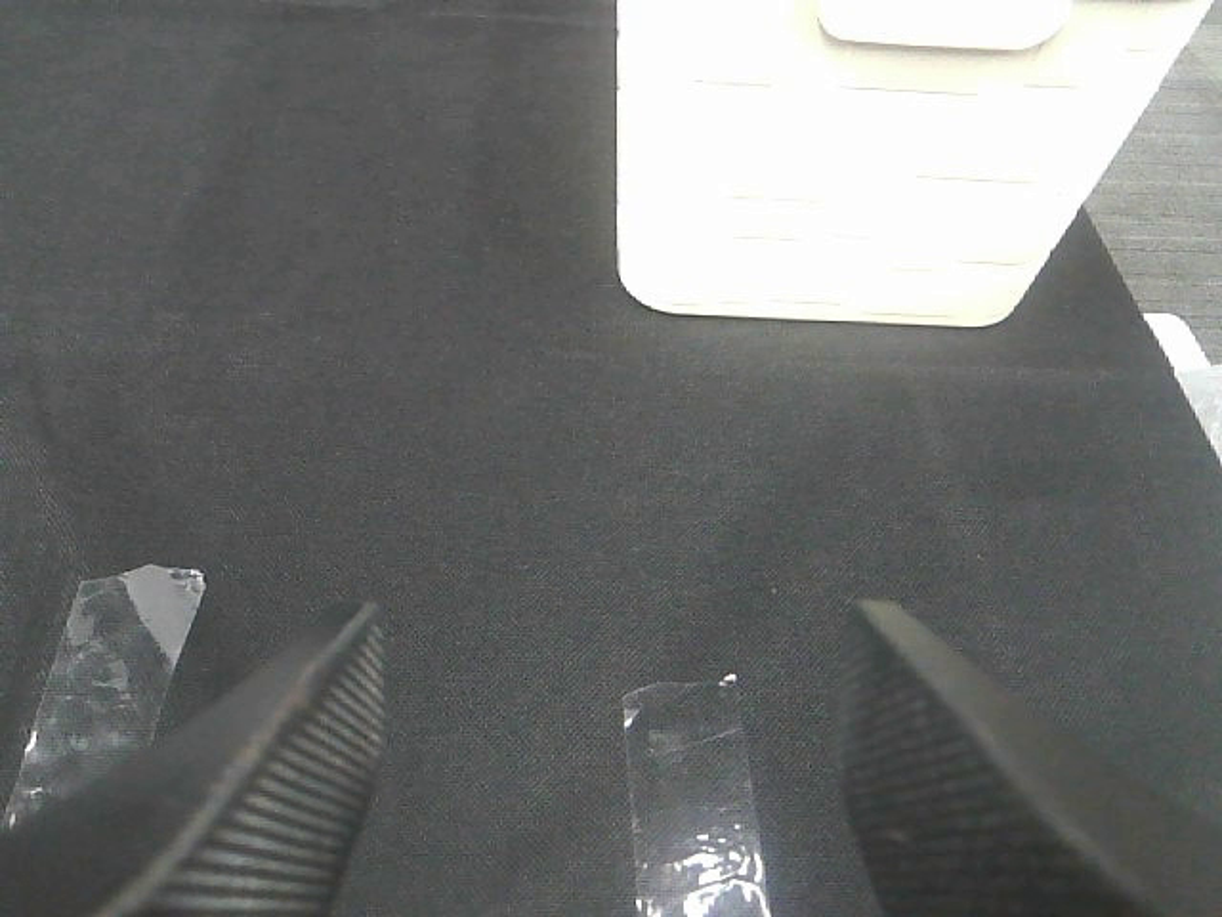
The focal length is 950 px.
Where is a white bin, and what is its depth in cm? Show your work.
Location: (858, 211)
Edge pixels: (617, 163), (1110, 163)
Apparent span = 1110 - 617 = 493 px
Physical span ≈ 20.6 cm
Depth = focal length * physical span / apparent span = 950 * 20.6 / 493 = 39.7 cm
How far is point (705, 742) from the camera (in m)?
0.350
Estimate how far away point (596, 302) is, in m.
0.490
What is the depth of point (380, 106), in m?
0.587
